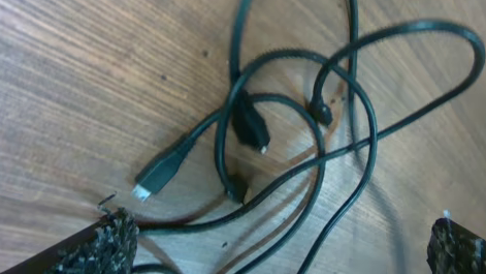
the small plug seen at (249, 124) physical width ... 20 millimeters
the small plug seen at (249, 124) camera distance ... 218 millimeters
